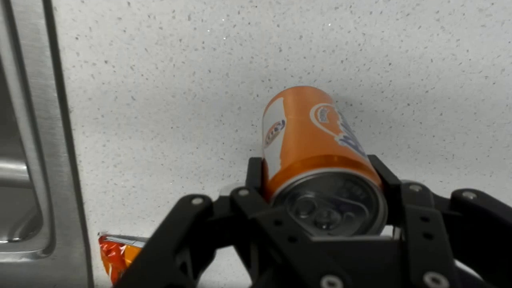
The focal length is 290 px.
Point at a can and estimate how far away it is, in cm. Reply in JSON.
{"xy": [321, 176], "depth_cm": 12.7}
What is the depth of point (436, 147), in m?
0.319
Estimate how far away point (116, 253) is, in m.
0.336
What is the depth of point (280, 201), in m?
0.133
